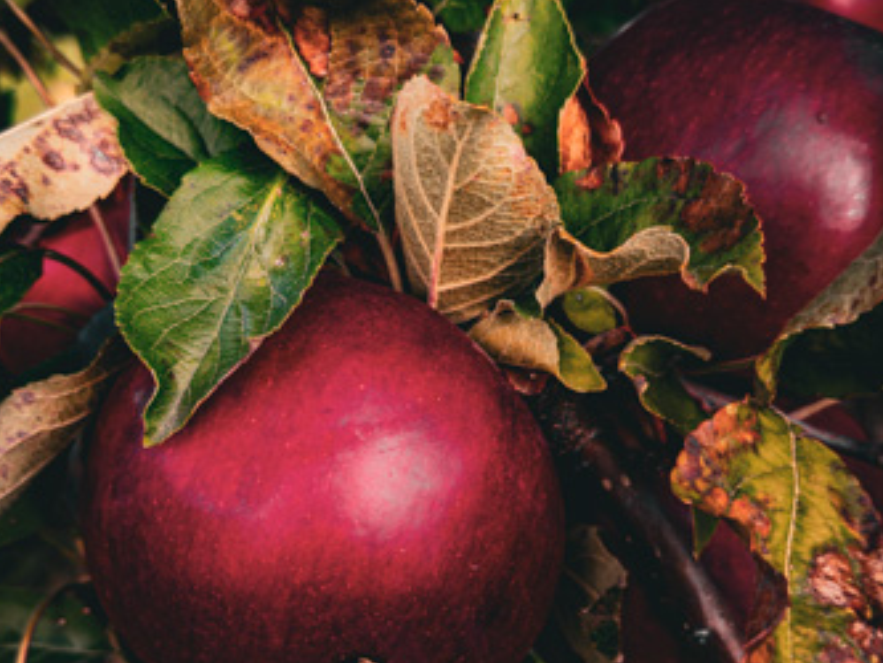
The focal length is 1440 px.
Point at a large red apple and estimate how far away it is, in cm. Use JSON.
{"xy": [330, 523], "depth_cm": 23.8}
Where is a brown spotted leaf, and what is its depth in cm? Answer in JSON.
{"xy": [293, 46], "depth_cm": 23.9}
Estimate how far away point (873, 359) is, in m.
0.251
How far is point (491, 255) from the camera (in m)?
0.249
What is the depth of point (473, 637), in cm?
25.4
